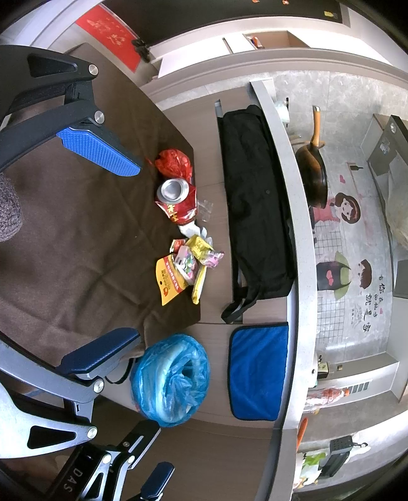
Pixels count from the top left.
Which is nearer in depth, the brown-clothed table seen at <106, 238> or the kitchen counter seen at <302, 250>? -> the brown-clothed table
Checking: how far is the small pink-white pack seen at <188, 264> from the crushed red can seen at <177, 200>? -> ~15.3 centimeters
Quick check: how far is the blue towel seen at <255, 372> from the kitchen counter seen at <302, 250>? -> ~37.1 centimeters
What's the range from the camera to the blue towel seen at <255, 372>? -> ~46.2 centimeters
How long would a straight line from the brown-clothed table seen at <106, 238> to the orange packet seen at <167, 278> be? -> ~18.2 centimeters
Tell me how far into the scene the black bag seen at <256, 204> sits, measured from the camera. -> ~51.9 centimeters
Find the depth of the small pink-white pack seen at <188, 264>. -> ~45.0 centimeters
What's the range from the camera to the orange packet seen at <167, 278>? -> ~41.5 centimeters
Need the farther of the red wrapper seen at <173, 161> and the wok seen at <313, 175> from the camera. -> the wok
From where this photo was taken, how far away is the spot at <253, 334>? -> ~48.5 centimeters
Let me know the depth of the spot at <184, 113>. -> ~70.2 centimeters
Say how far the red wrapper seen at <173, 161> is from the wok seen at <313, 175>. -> ~60.7 centimeters
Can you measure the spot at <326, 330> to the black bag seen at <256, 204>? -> ~87.3 centimeters
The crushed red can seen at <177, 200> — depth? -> ~37.5 centimeters
